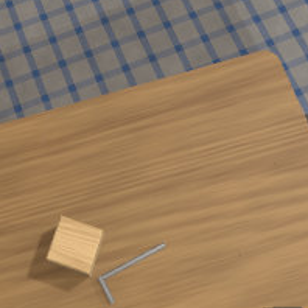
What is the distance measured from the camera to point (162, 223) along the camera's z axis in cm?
46.2

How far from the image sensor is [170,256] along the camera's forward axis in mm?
456

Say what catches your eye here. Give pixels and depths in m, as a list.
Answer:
- cube (75, 246): 0.422 m
- hex key (123, 266): 0.449 m

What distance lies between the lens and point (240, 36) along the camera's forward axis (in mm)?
1233

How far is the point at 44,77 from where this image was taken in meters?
1.187

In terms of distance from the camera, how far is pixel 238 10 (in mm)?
1248
